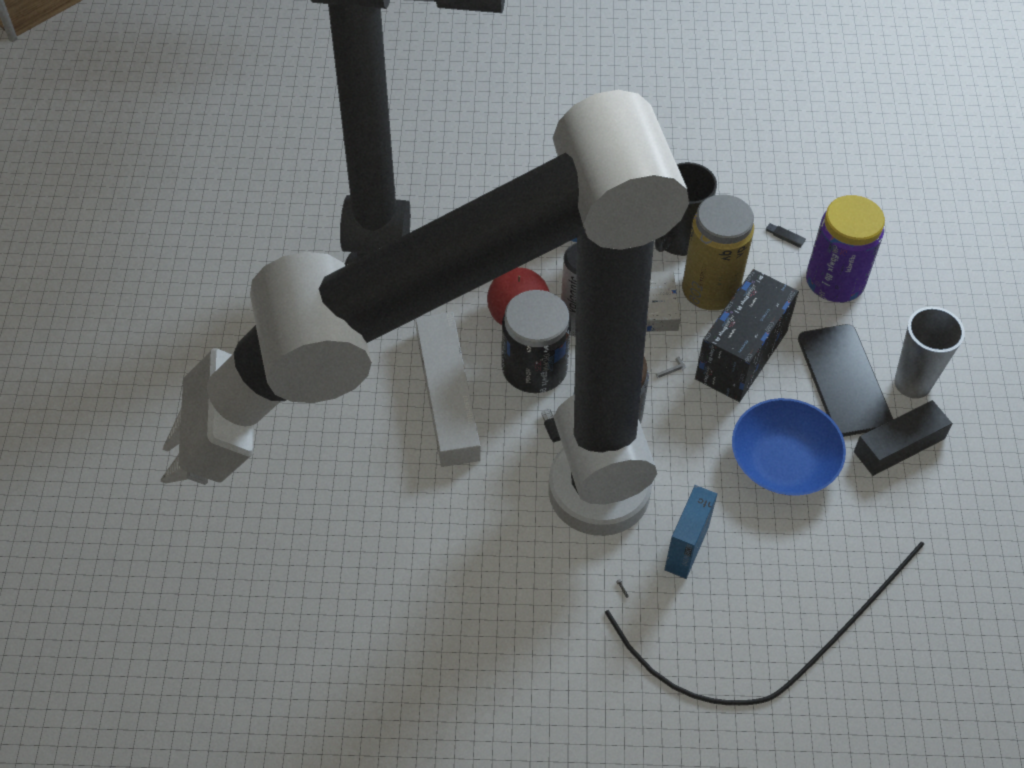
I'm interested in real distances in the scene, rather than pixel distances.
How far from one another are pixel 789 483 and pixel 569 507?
271 mm

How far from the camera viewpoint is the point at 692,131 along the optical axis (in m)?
2.045

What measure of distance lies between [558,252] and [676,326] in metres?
0.195

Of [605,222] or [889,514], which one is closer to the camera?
[605,222]

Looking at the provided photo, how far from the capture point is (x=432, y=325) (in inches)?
71.15

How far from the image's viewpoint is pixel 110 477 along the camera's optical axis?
5.653 ft

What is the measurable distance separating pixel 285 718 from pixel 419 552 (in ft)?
0.796

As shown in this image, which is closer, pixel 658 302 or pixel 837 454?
pixel 837 454

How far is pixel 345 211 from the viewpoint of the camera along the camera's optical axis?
176.4 centimetres

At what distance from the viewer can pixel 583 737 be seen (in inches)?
61.08

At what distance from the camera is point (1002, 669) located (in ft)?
5.249

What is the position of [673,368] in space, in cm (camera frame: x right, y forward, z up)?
(20.2, 181.2, 1.9)

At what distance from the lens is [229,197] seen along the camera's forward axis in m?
1.968

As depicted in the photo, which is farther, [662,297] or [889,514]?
[662,297]

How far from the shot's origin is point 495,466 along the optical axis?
5.699ft

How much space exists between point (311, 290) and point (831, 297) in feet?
2.764

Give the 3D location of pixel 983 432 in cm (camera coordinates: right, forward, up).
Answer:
(57.6, 177.1, -5.9)
